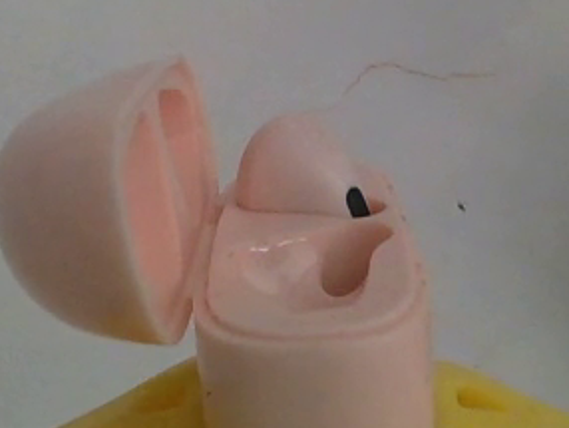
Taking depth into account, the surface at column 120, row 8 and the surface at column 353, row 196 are 8.7 inches apart.
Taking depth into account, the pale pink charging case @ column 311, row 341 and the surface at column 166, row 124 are 1.2 inches apart.
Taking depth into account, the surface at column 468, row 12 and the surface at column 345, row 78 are 4.0 inches apart.
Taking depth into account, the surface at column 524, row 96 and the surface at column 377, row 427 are 12.6 inches apart.
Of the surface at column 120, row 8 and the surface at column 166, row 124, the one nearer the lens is the surface at column 166, row 124.
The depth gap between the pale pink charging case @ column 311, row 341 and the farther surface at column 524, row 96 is 11.7 inches.
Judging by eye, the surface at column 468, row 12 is 14.8 inches from the camera.
